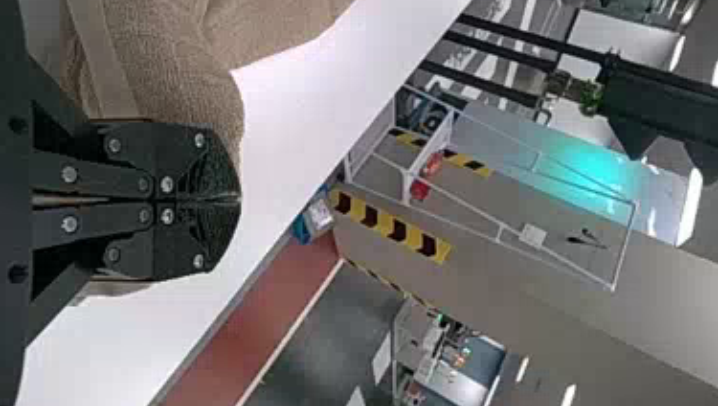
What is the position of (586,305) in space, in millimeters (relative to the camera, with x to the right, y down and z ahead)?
(1132, 509, 2006)

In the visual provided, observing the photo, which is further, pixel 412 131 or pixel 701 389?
pixel 412 131

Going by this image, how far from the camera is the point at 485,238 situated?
213.7cm

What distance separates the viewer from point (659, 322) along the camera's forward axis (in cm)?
192.9

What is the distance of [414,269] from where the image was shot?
2.55 meters

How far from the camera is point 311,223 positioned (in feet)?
7.43

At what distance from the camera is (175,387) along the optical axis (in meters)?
2.01

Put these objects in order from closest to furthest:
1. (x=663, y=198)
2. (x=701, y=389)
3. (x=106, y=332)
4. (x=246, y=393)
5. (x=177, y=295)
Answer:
(x=106, y=332)
(x=177, y=295)
(x=701, y=389)
(x=663, y=198)
(x=246, y=393)

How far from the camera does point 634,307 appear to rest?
6.486 feet

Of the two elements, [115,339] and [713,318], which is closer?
[115,339]

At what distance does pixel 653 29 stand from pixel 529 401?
26.270 ft

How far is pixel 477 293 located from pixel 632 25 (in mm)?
9083

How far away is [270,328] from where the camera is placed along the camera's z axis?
268.4 centimetres

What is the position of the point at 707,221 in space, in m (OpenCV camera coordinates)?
(3.590, 0.188, 4.071)

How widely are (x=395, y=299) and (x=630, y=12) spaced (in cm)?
747.2

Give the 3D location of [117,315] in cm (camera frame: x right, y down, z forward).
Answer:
(-21.6, 10.0, 38.2)

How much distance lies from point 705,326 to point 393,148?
6.176 ft

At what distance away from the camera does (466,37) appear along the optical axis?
2409mm

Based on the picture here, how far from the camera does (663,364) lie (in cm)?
185.6

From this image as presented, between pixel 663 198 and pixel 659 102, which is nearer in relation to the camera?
pixel 659 102

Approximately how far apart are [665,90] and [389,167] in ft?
4.80

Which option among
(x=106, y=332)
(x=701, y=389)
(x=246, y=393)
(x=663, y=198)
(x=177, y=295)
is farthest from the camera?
(x=246, y=393)

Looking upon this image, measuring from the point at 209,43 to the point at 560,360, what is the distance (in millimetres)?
2673
